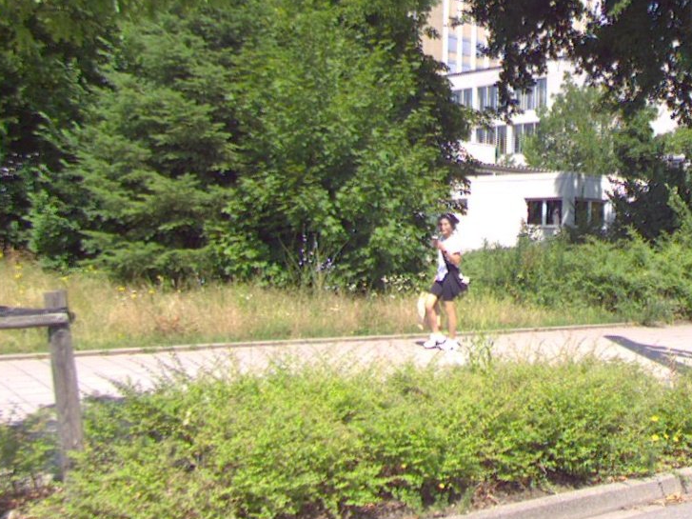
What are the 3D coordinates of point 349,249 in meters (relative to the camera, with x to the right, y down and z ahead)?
(0.10, -0.15, 15.36)

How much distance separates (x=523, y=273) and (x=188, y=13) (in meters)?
11.8

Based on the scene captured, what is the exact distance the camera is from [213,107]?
51.0ft

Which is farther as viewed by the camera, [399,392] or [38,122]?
[38,122]

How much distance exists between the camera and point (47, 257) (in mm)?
19268

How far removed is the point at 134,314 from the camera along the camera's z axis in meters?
11.8

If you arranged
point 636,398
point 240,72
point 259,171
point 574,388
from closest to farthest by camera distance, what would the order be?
point 574,388
point 636,398
point 259,171
point 240,72

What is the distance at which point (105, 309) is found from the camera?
12.1 m

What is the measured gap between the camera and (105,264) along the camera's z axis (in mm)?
16197

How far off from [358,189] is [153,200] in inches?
131

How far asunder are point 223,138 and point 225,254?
191 centimetres

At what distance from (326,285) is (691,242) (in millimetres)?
7173

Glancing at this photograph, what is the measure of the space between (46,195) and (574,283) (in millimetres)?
10740

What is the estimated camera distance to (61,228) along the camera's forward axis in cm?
1945

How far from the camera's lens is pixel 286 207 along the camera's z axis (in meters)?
15.6

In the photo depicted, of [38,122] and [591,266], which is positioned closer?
[591,266]

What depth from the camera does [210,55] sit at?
53.7ft

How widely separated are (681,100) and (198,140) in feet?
50.0

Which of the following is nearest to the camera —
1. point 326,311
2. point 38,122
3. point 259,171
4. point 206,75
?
point 326,311

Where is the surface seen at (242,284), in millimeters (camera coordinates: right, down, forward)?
(-1332, 320, 12872)

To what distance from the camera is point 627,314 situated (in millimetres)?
15016

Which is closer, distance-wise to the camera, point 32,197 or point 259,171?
point 259,171

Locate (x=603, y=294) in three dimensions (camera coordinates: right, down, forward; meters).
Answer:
(4.37, 0.58, 15.60)
